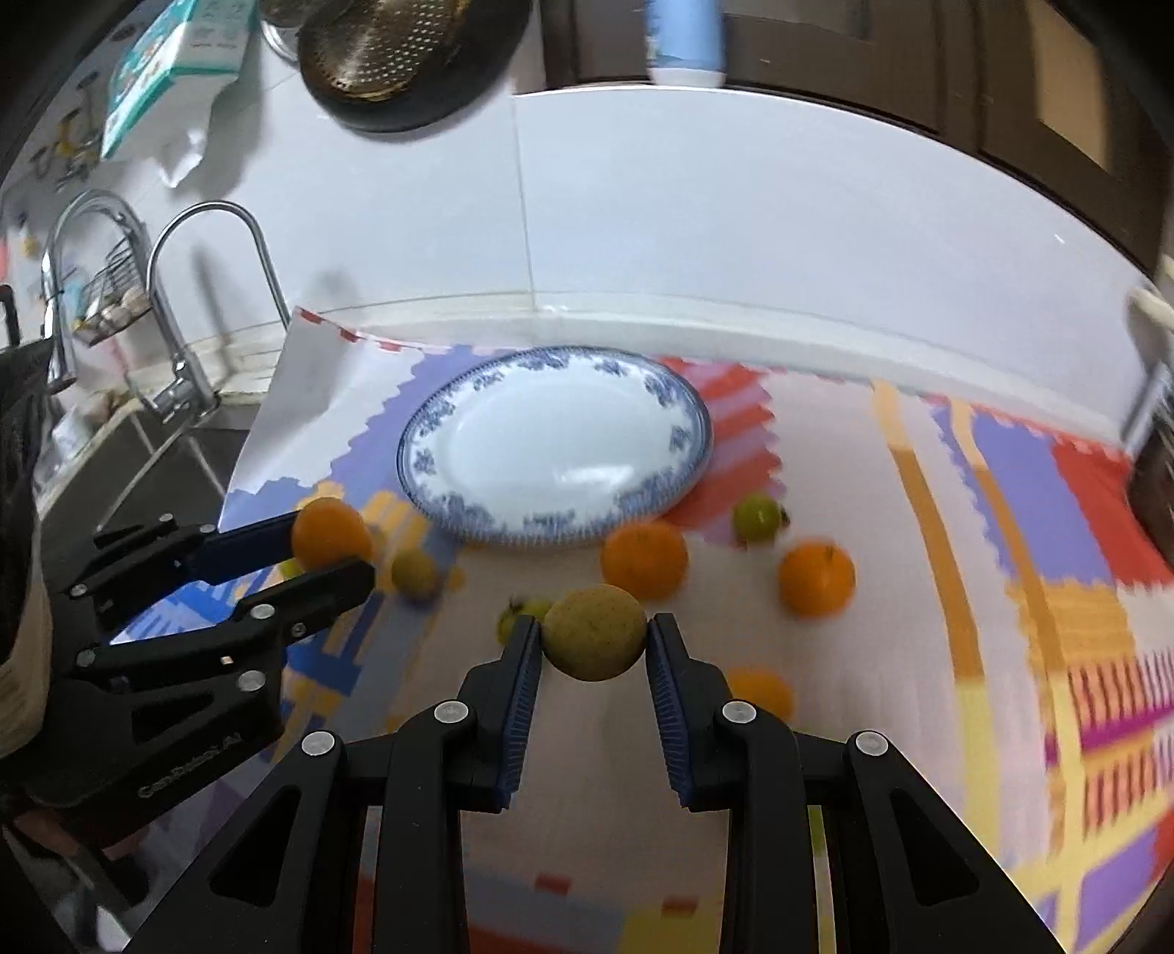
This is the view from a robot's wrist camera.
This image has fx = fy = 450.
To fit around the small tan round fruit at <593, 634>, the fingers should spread 2.6 cm.
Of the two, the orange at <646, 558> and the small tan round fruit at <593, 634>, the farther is the orange.
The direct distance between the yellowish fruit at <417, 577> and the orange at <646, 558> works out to 11.2 cm.
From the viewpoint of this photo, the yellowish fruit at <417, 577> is 21.1 cm away.
